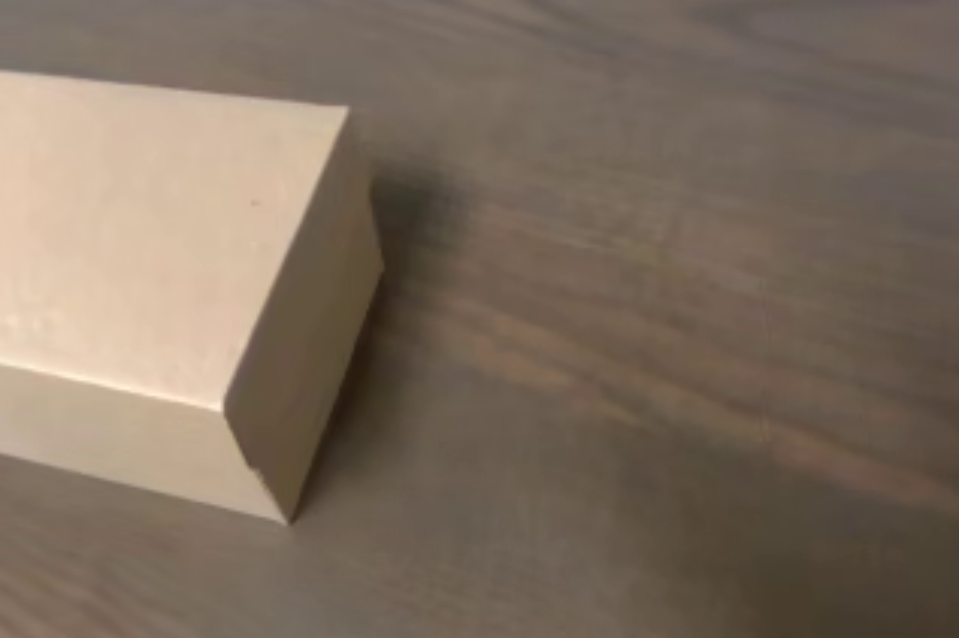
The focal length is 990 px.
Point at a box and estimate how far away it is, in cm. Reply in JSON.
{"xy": [80, 273], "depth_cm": 34.2}
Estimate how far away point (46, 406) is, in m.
0.35
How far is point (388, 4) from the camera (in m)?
0.54
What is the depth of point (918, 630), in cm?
33.8
